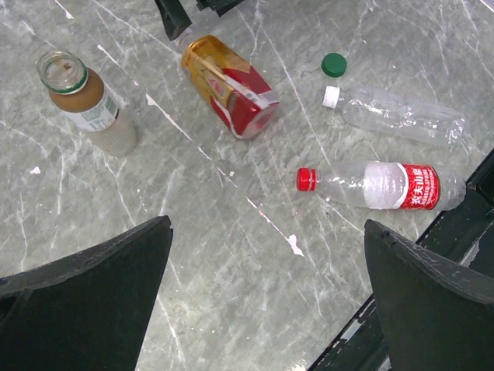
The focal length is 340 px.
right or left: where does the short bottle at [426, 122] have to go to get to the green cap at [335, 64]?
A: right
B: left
B
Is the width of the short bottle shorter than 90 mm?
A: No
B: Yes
B
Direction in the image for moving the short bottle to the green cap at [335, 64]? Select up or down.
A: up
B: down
A
